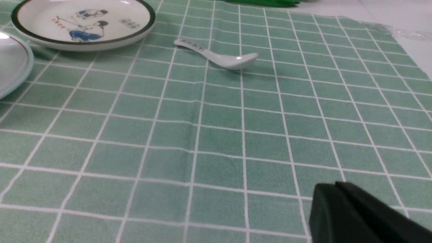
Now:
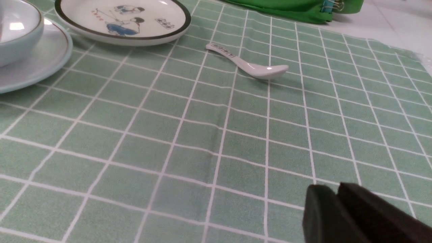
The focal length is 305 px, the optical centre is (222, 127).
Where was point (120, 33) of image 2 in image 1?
[84, 39]
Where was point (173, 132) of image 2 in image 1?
[147, 134]
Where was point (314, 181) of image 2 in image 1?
[292, 166]
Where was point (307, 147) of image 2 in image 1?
[283, 133]
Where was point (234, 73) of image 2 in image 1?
[204, 66]
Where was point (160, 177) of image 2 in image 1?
[136, 182]
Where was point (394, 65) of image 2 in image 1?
[365, 40]
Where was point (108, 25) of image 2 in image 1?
[70, 32]
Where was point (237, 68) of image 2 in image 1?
[208, 61]
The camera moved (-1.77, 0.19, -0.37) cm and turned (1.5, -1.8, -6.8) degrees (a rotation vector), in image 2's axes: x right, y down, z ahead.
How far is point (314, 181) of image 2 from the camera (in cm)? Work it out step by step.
Match in image 1: (292, 166)
Lens distortion: small
Corrected for the turn = (292, 166) rotated by (-1.5, 1.8, 6.8) degrees = (297, 183)
Disparity in x = 297 - 314 = -17 px
Pixels from centre = 297 - 222 = 75 px
Depth = (focal length × move right - pixels from centre × move ahead) / disparity = (305 × (-1.77) - 75 × (-0.37)) / (-17) = (-539.85 - (-27.75)) / (-17) = -512.1 / (-17) = 30.1 cm
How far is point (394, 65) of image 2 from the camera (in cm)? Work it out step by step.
Match in image 1: (365, 40)
Lens distortion: small
Corrected for the turn = (365, 40) rotated by (-1.5, 1.8, 6.8) degrees = (385, 65)
Disparity in x = 385 - 394 = -9 px, too small to triangulate
Estimated depth ≈ 55.2 cm
